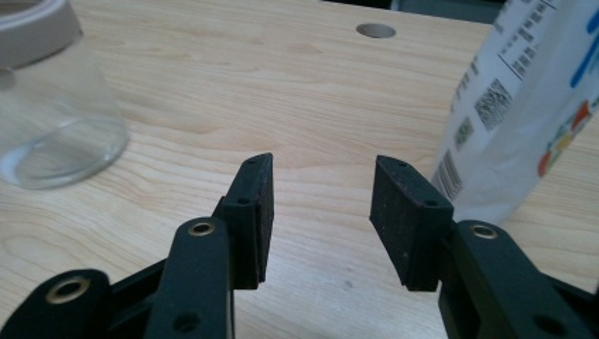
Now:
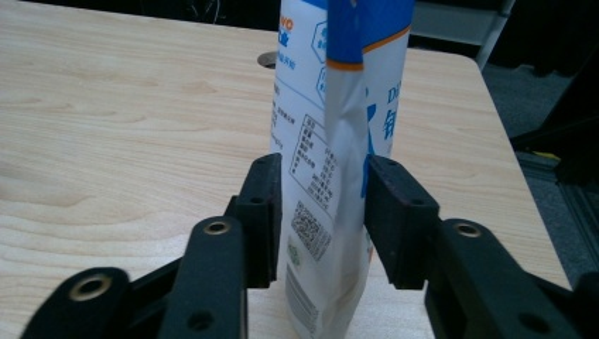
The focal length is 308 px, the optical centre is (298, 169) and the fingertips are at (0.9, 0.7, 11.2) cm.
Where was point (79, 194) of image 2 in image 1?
[210, 124]
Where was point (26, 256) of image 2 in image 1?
[172, 169]
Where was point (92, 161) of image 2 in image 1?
[216, 100]
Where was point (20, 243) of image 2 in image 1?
[165, 158]
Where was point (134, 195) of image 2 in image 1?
[261, 130]
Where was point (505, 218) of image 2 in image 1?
out of view
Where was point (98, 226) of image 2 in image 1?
[232, 152]
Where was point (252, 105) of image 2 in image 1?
[359, 66]
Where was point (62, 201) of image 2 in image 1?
[196, 129]
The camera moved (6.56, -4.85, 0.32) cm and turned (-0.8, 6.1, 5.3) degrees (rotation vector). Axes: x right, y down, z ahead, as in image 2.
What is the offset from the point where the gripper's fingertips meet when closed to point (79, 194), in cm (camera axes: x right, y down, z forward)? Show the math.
Match in image 1: (210, 124)
Lens distortion: small
Corrected for the turn = (210, 124) rotated by (0.8, -6.1, -5.3) degrees = (169, 128)
Shift in x = 169 - 79 = 90 px
Pixels from centre = 169 - 298 = -129 px
Depth = (focal length × move right - pixels from centre × move ahead) / shift = (308 × 6.56 - (-129) × 0.32) / 90 = (2020.48 - (-41.28)) / 90 = 2061.76 / 90 = 22.9 cm
Right of the camera ≈ -16.5 cm
Down from the camera ≈ 1.9 cm
From the fingertips = (right, down, depth) - fingertips = (-16.5, 1.9, 22.9) - (0.9, 0.7, 11.2) = (-17.4, 1.2, 11.7) cm
Would the fingertips close on that exact spot? no
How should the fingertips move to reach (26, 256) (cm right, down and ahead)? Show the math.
Match in image 1: (172, 169)
Lens distortion: small
Corrected for the turn = (172, 169) rotated by (0.8, -6.1, -5.3) degrees = (132, 178)
Shift in x = 132 - 26 = 106 px
Pixels from centre = 132 - 298 = -166 px
Depth = (focal length × move right - pixels from centre × move ahead) / shift = (308 × 6.56 - (-166) × 0.32) / 106 = (2020.48 - (-53.12)) / 106 = 2073.6 / 106 = 19.6 cm
Right of the camera ≈ -17.5 cm
Down from the camera ≈ 5.6 cm
From the fingertips = (right, down, depth) - fingertips = (-17.5, 5.6, 19.6) - (0.9, 0.7, 11.2) = (-18.4, 4.9, 8.4) cm
Would the fingertips close on that exact spot? no
